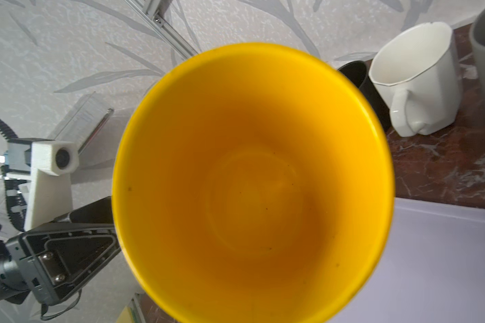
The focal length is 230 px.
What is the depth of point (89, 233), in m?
0.214
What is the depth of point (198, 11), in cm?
64.1
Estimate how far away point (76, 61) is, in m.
0.627
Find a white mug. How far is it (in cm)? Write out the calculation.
Pixel: (417, 91)
Edges: (401, 33), (445, 126)
Size in pixels = √((445 − 401)² + (126 − 33)²) = 103 px
Actual size ≈ 12.3 cm
Depth = focal length × actual size ÷ size in pixels = 230 × 12.3 ÷ 103 = 27.5 cm
